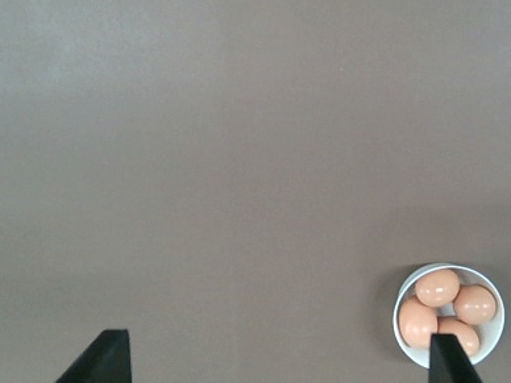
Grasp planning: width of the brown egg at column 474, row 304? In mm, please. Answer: Something like 43 mm.
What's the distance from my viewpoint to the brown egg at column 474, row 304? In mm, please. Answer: Roughly 532 mm.
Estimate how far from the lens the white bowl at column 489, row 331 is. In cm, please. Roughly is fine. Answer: 54 cm, roughly.
